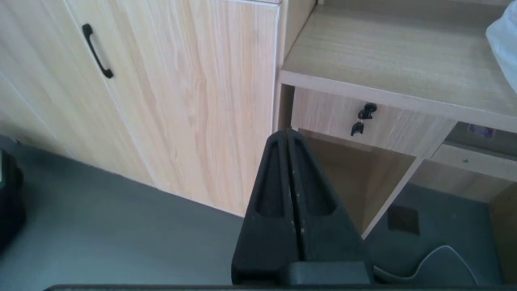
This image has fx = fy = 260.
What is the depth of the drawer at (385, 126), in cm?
50.6
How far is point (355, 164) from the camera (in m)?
1.072
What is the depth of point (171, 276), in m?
0.889
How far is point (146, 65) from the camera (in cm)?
58.4
